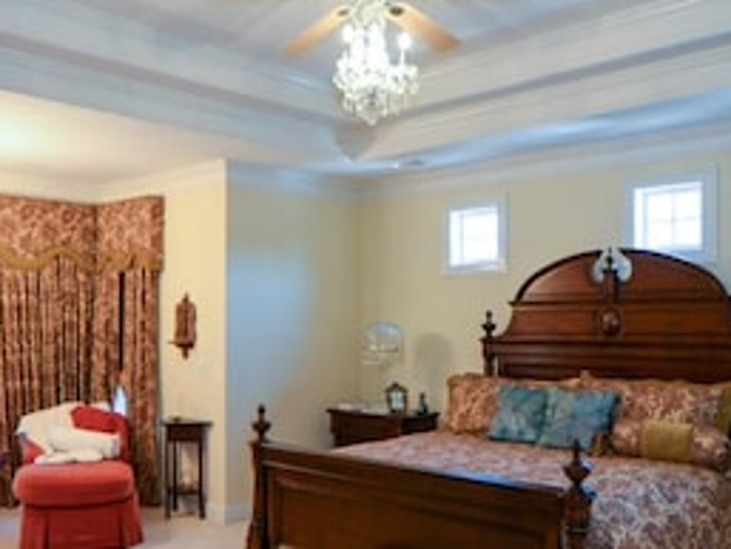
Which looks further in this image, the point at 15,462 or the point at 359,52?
the point at 15,462

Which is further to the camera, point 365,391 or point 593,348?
point 365,391

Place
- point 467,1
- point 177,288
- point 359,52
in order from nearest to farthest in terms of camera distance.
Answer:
point 359,52 → point 467,1 → point 177,288

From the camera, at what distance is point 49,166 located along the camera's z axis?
6.10 metres

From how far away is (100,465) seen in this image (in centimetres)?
531

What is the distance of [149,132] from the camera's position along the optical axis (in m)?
4.96

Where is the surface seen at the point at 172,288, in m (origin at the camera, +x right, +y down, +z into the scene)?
(-1.53, 0.12, 6.40)

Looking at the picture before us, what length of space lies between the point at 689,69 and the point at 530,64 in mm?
811

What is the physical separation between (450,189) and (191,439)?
273 cm

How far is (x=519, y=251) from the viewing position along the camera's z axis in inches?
235

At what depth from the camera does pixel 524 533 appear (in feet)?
10.9

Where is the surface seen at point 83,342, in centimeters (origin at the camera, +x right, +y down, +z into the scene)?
(-235, 57, 673)

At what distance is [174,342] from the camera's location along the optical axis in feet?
20.6

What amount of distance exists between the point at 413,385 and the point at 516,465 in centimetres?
247

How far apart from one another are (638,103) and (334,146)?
2.14m

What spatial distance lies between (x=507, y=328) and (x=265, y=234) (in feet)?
6.37

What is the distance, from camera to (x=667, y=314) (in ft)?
16.6

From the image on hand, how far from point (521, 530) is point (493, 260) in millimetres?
3056

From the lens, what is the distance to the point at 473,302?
621 centimetres

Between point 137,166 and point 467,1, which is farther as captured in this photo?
point 137,166

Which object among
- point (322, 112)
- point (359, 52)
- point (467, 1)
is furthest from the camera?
point (322, 112)

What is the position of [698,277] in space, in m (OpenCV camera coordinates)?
(1.96, 0.02, 4.97)

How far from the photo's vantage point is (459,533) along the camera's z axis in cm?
355
